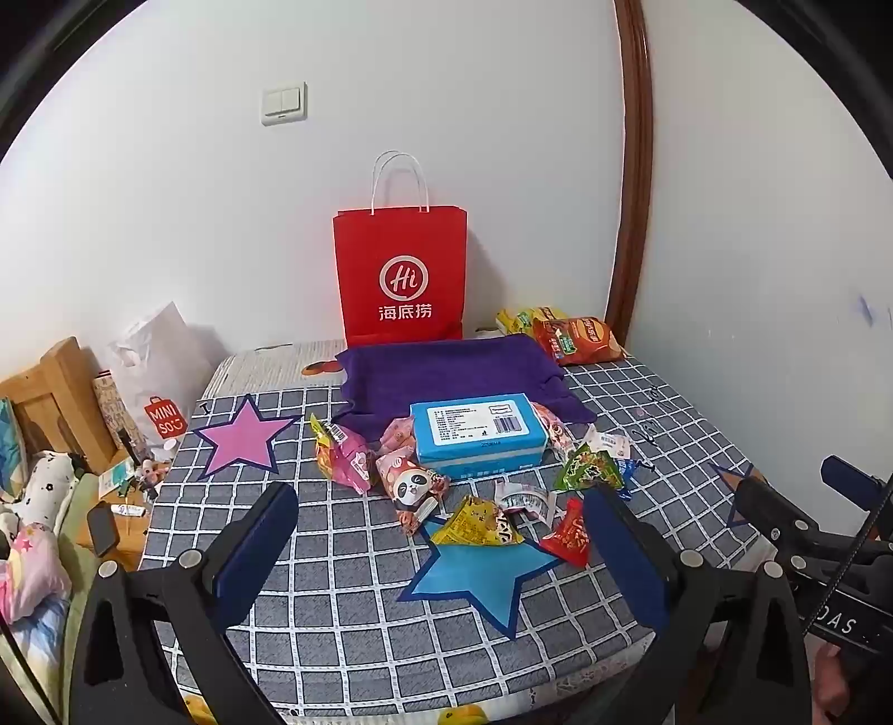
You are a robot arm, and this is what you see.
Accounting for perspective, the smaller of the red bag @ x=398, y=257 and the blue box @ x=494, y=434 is the blue box.
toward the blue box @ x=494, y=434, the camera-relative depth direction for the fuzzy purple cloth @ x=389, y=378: closer
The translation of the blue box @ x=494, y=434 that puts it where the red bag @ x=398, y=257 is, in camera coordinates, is 13.6 centimeters to the left, 27.6 centimeters up and 15.5 centimeters forward.
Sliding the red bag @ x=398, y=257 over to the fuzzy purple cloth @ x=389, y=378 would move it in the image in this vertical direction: down.
